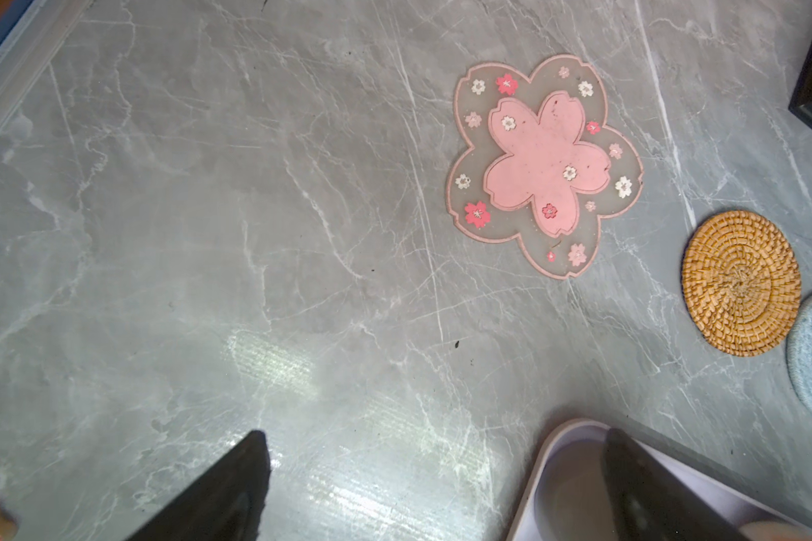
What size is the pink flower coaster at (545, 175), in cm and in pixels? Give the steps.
Physical size ≈ 15.0 cm
Edges: (537, 269), (555, 55)
Size in pixels = √((555 − 537)² + (269 − 55)²) = 215 px
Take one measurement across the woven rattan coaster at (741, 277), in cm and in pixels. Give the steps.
Physical size ≈ 10.7 cm
Edges: (741, 211), (741, 355)
Size in pixels = 355 − 211 = 144 px
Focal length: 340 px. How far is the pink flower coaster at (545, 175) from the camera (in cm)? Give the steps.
Depth = focal length × physical size ÷ size in pixels = 340 × 15.0 ÷ 215 = 23.7 cm
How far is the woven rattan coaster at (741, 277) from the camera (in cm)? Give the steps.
Depth = focal length × physical size ÷ size in pixels = 340 × 10.7 ÷ 144 = 25.3 cm
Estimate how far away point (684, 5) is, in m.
0.283
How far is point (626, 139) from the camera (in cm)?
26.3
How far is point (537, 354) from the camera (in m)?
0.240
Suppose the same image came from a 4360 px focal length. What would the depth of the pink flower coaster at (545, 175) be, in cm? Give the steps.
Depth = focal length × physical size ÷ size in pixels = 4360 × 15.0 ÷ 215 = 304.2 cm
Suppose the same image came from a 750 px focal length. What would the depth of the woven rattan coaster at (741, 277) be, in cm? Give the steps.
Depth = focal length × physical size ÷ size in pixels = 750 × 10.7 ÷ 144 = 55.7 cm
